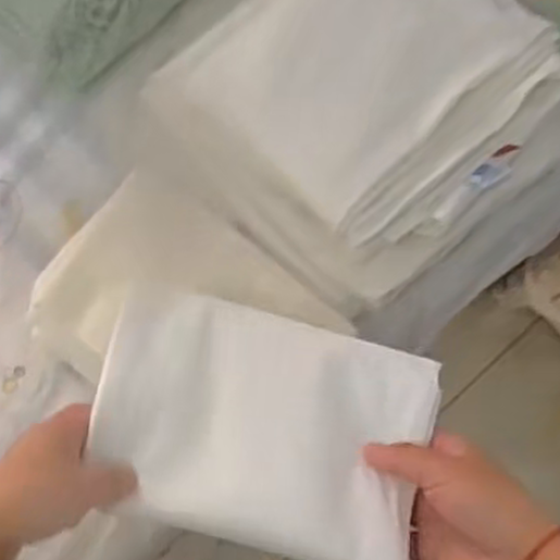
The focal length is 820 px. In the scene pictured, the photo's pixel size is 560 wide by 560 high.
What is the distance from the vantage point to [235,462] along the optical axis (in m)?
0.510

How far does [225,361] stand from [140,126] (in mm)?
408

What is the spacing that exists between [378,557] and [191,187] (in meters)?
0.432

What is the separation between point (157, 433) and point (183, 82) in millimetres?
404

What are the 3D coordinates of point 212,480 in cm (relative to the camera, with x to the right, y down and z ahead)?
(-4.3, 12.5, 50.6)

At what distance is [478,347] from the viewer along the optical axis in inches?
54.42

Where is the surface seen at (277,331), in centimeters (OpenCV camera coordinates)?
(-0.4, 3.4, 54.1)

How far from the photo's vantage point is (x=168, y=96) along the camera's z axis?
79.5 centimetres

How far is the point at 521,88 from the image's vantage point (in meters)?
0.737

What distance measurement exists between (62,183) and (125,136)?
0.274 feet

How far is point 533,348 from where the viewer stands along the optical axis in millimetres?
1337

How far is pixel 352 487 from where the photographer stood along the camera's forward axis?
0.510 meters

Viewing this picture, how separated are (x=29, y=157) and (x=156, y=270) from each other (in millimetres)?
233

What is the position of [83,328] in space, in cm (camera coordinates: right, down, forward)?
(-17.2, 4.3, 69.6)

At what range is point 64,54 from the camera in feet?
2.660

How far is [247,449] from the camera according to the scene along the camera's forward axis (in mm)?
514

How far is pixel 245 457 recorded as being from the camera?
1.681 feet
